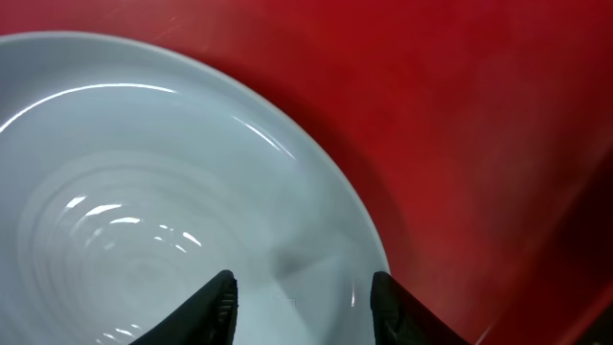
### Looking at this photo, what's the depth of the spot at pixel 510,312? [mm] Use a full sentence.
From the lens, the spot at pixel 510,312 is about 123 mm away.

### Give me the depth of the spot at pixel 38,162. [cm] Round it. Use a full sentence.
The spot at pixel 38,162 lies at roughly 12 cm from the camera.

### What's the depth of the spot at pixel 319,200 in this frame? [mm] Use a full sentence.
Relative to the camera, the spot at pixel 319,200 sits at a depth of 111 mm.

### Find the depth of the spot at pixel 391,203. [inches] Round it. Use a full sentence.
The estimated depth of the spot at pixel 391,203 from the camera is 4 in.

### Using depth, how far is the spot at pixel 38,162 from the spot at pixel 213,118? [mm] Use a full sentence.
As the crow flies, the spot at pixel 38,162 to the spot at pixel 213,118 is 71 mm.

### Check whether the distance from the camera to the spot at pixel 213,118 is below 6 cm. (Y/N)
N

